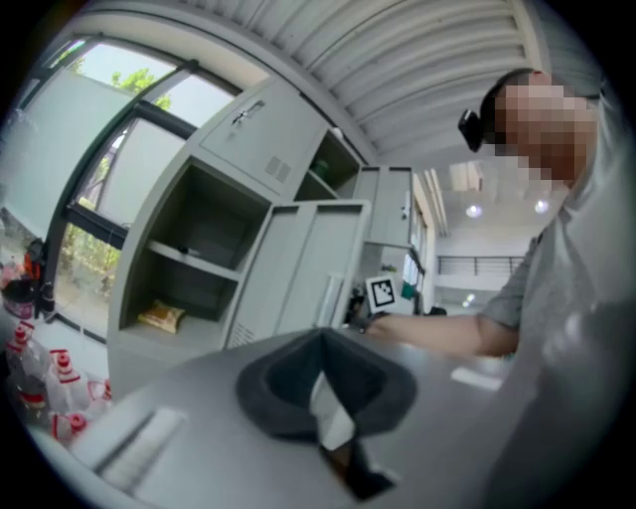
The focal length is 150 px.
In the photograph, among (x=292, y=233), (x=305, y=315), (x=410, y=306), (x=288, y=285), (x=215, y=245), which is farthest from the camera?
(x=410, y=306)

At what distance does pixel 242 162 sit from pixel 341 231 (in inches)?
12.21

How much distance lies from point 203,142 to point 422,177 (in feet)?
17.111

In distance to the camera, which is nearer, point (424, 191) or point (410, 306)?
point (410, 306)

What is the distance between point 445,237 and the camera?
5.513 metres

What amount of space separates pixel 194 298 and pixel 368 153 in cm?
194.6

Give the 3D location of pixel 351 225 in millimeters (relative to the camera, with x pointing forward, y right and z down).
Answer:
(278, 62, -57)

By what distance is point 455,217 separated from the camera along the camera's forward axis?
15.924 ft

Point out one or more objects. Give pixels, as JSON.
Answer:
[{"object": "lockers", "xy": [199, 249]}]

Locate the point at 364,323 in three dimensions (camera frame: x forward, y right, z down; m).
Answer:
(0.265, 0.087, 0.131)

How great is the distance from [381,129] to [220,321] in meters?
2.076

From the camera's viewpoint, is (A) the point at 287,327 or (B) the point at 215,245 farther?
(B) the point at 215,245

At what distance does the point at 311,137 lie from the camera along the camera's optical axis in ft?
1.546

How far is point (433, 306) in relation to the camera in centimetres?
212.7

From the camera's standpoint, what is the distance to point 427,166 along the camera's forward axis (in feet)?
4.051

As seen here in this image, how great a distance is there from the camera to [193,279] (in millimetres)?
548

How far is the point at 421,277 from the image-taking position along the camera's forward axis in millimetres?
4740

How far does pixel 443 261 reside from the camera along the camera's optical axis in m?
5.363
